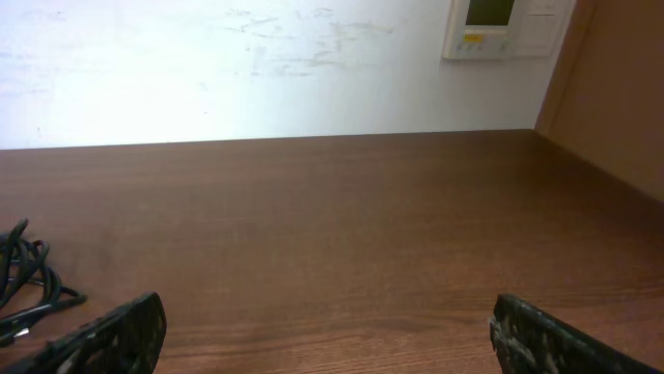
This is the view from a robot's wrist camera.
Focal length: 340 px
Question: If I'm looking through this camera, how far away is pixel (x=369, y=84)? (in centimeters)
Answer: 61.3 centimeters

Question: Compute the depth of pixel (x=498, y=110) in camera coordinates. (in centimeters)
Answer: 69.3 centimeters

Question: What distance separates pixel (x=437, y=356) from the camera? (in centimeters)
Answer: 26.9 centimeters

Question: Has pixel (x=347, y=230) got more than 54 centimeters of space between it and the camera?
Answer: No

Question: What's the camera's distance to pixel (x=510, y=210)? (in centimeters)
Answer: 45.4 centimeters

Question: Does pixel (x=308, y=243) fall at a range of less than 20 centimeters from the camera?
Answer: No

